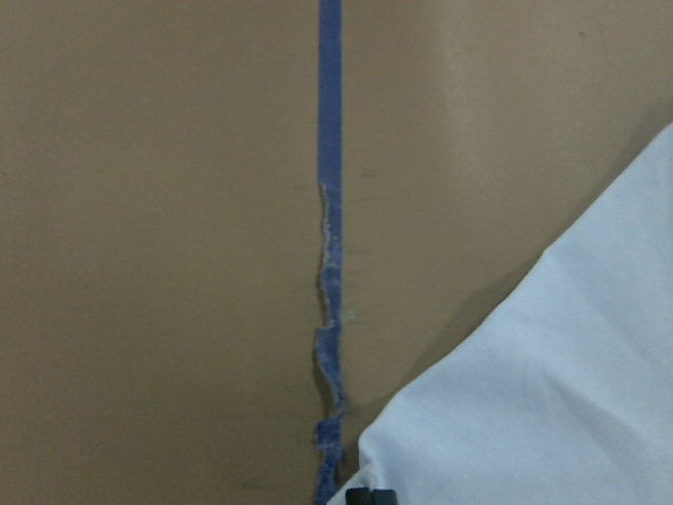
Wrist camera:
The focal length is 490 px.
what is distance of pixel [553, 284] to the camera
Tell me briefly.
21.7 centimetres.
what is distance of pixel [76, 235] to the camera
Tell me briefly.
19.4 centimetres.
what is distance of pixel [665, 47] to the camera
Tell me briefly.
27.7 centimetres.
